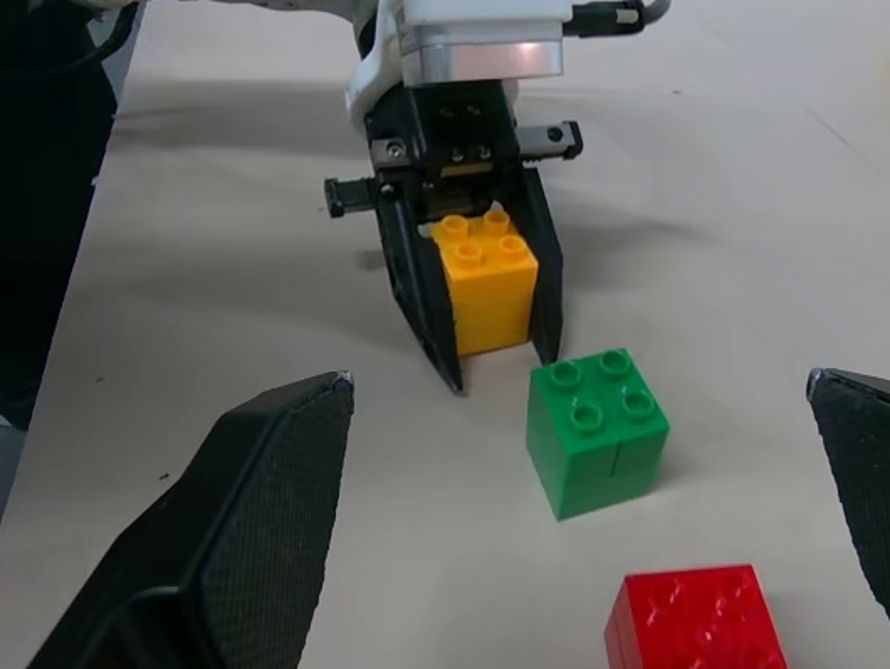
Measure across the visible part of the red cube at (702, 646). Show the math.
Real size: about 4.1 cm
Edges: (607, 655), (780, 640)
Size in pixels = sqrt((780 - 607)^2 + (655 - 640)^2) = 174 px
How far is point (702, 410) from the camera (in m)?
0.225
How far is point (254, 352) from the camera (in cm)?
23.4
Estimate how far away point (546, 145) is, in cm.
24.3
